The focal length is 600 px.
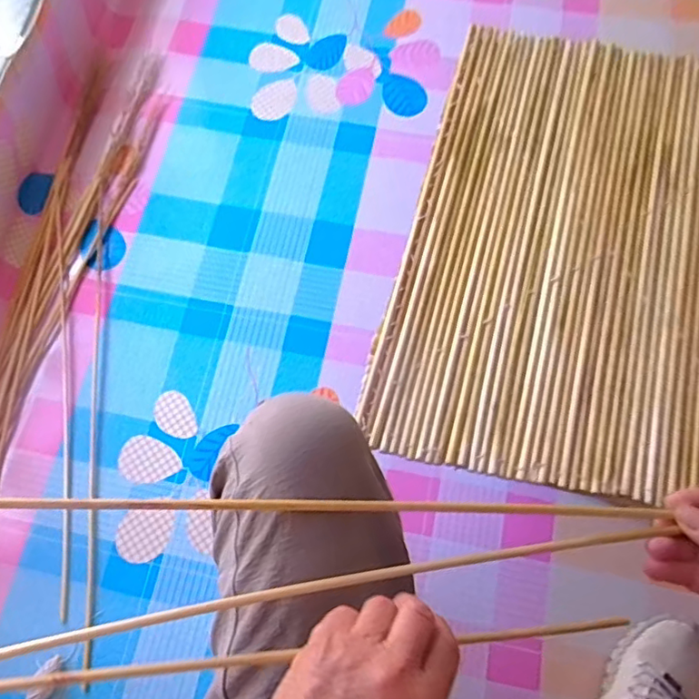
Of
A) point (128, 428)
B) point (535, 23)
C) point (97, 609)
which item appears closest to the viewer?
point (97, 609)

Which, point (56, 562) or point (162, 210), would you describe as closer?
point (56, 562)

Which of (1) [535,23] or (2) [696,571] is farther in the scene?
(1) [535,23]

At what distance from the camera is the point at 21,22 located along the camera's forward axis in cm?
85.8

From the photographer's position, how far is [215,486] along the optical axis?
1.301 feet

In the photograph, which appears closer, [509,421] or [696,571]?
[696,571]

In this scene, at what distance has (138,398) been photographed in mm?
787

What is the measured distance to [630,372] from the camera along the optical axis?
55.2 centimetres

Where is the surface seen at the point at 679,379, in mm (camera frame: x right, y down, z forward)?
(273, 33, 550)

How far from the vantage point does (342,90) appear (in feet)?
3.381

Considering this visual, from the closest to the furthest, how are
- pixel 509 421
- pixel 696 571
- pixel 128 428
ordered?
pixel 696 571, pixel 509 421, pixel 128 428

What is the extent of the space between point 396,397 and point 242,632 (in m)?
0.252

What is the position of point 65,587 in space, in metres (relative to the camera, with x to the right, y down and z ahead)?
(-0.353, 0.297, 0.667)

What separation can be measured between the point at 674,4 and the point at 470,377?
0.807 meters

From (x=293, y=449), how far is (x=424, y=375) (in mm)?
209

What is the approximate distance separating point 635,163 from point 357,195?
0.410m

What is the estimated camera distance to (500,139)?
65.4 cm

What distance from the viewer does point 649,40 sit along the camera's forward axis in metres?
1.071

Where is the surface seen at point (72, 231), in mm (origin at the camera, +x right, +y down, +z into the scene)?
(-414, -167, 873)

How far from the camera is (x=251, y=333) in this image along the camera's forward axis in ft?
2.788

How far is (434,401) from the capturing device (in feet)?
1.747

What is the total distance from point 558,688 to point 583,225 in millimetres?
524
